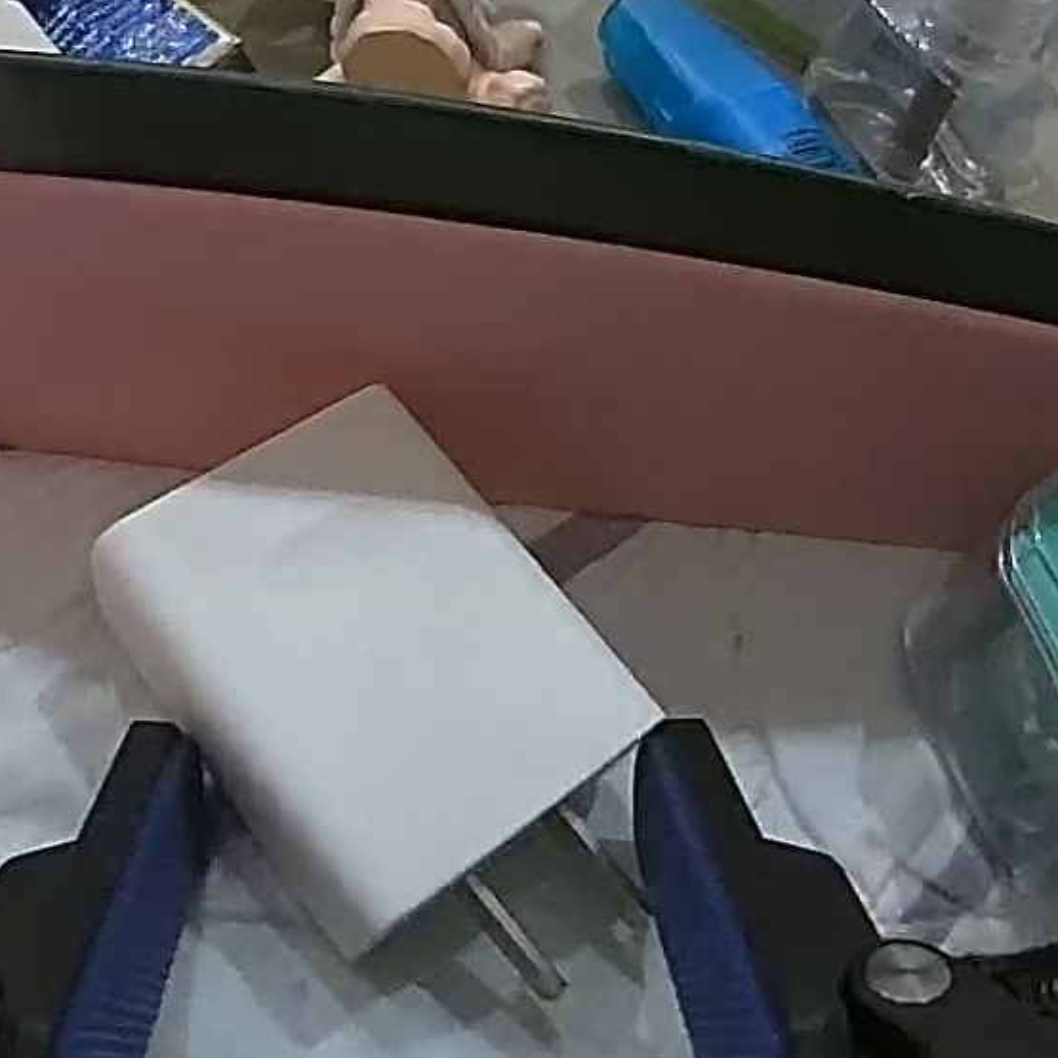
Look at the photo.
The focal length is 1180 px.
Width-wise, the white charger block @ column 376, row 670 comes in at 1.5 inches.
